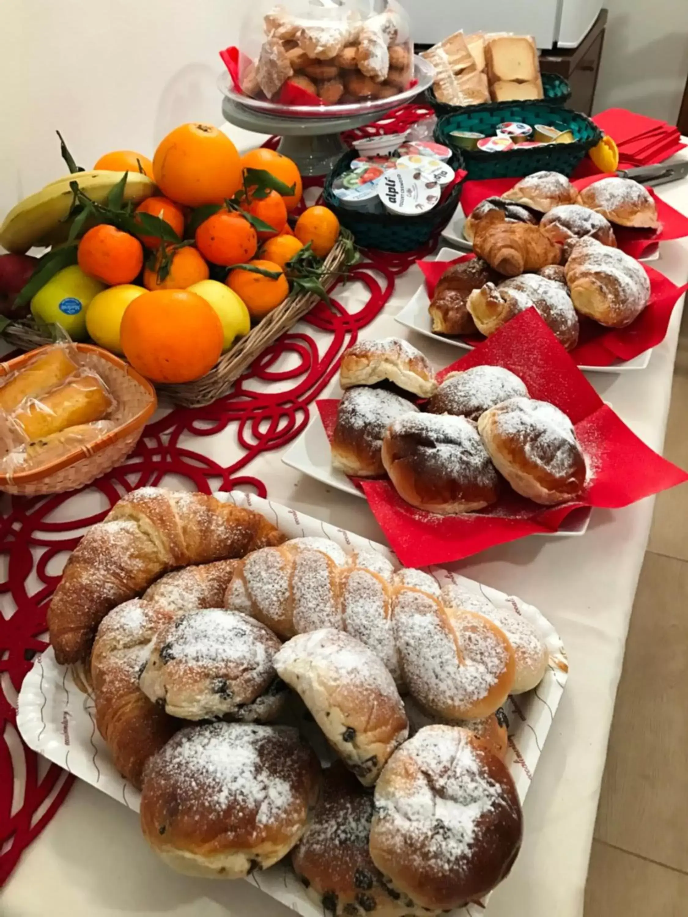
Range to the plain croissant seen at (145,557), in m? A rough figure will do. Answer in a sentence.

I'd say 0.66 m.

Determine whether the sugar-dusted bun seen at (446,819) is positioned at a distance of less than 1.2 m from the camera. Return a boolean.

true

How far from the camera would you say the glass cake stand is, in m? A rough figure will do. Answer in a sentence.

The depth is 1.07 m.

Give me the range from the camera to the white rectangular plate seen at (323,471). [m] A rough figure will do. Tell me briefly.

Estimated at 0.77 m.

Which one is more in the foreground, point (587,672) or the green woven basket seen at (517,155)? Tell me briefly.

point (587,672)

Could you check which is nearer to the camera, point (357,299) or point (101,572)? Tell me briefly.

Point (101,572), by the look of it.

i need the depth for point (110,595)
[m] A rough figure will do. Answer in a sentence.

I'd estimate 0.65 m.

